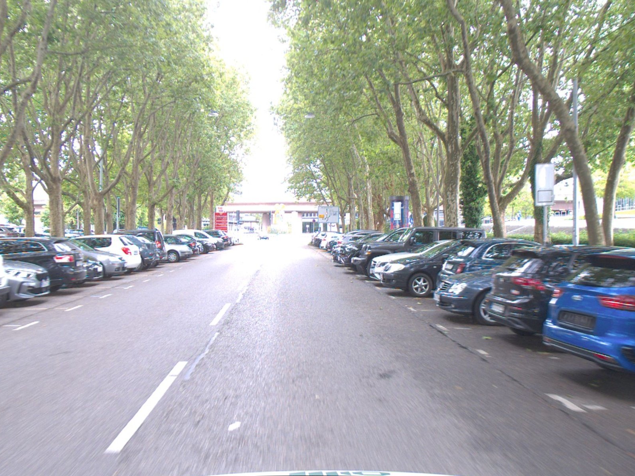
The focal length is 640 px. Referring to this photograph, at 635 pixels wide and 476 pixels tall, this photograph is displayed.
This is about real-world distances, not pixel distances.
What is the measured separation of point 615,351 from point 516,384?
1.08m

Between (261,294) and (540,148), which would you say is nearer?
(261,294)

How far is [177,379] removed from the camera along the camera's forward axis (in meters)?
6.84

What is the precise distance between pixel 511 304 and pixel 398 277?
7188 mm

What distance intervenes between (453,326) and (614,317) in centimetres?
524

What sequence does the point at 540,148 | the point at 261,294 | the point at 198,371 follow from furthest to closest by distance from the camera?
1. the point at 540,148
2. the point at 261,294
3. the point at 198,371

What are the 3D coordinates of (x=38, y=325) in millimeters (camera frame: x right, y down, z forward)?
(-4916, 1466, 11206)

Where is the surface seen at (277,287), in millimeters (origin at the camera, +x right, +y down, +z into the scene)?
(-1137, 1344, 18217)

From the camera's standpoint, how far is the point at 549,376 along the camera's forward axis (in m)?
7.29

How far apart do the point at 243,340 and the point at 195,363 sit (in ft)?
5.71

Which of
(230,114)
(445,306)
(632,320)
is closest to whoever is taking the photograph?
(632,320)

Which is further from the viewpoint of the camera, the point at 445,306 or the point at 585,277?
the point at 445,306

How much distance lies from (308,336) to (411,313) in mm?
3702

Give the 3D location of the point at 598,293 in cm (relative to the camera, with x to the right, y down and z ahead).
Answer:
(291, 54, 669)

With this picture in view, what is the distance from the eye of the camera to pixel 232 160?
256 ft

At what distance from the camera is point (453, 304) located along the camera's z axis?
11636 millimetres

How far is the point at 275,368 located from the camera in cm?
747

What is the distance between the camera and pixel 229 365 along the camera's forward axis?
7.51 m

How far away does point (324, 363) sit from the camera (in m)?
7.82

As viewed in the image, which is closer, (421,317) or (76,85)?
(421,317)

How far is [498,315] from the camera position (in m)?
9.80

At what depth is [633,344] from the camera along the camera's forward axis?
6199 mm

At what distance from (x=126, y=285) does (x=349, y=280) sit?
718 centimetres
